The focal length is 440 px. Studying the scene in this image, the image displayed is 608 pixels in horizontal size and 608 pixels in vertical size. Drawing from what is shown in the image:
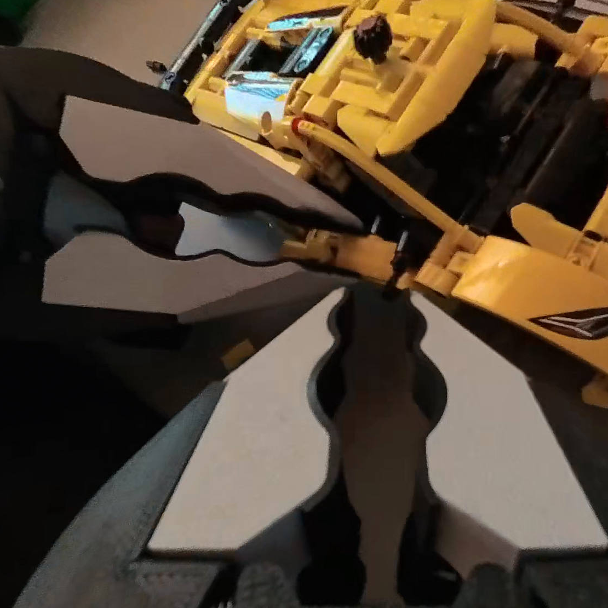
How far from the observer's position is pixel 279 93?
0.186 metres

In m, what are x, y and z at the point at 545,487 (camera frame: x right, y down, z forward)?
(0.040, 0.030, 0.063)

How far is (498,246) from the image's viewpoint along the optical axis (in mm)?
133

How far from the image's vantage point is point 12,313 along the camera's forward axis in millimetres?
158

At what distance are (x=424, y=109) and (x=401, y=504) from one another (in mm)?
142

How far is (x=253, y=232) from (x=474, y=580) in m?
0.220

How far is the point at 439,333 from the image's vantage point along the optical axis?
10.6cm

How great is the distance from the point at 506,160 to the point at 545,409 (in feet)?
0.340

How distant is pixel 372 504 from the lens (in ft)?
0.547

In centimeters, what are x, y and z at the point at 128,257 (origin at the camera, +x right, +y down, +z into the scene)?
(-5.3, -1.4, 15.9)

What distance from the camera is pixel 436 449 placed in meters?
0.073

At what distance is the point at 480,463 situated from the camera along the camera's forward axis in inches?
2.73

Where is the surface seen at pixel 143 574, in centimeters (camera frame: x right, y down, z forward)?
(-2.1, 3.7, 6.3)

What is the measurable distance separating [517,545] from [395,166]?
130 millimetres

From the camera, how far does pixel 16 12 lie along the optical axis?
495mm

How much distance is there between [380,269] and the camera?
161mm
